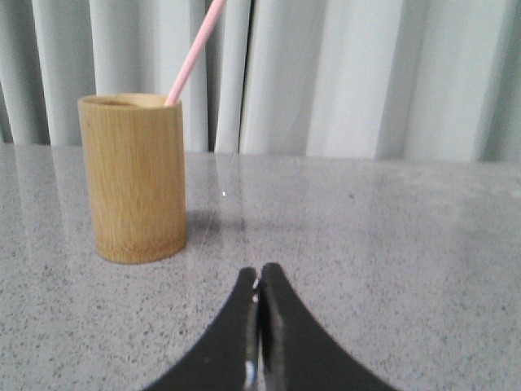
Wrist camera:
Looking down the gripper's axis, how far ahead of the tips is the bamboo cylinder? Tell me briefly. 19.5 cm from the fingertips.
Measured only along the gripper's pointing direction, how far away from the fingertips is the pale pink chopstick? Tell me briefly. 22.4 cm along the approach axis.
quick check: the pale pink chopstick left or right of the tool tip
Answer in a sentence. It's left for the pale pink chopstick.
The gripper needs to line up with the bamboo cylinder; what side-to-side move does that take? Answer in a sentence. I'd say 9.8 cm left.
